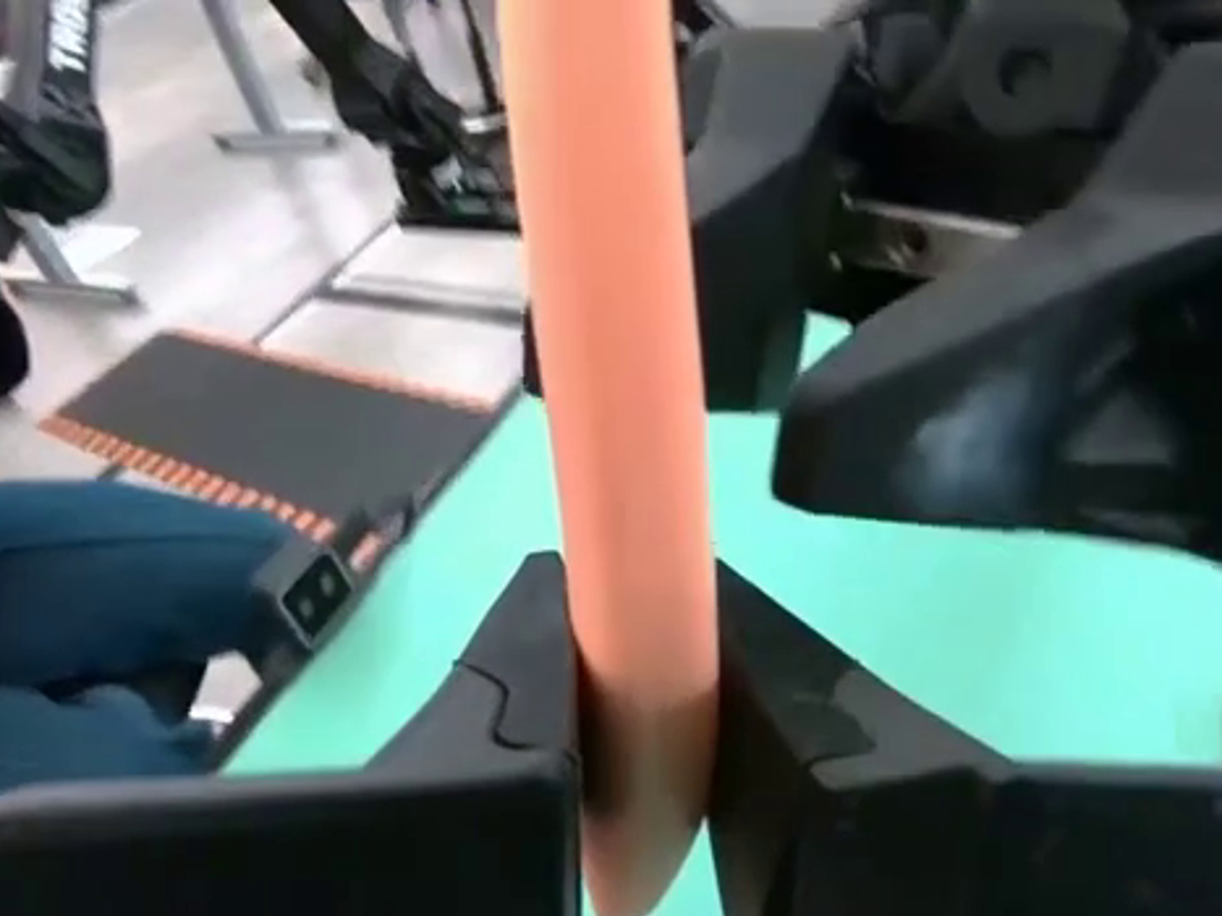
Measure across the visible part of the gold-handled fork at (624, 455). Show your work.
True size ≈ 1.3 cm
Edges: (552, 462), (706, 448)
Size in the image = √((706 - 552)² + (462 - 448)²) = 155 px
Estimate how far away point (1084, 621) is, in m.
0.386
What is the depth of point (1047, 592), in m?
0.401
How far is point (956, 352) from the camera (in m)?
0.079
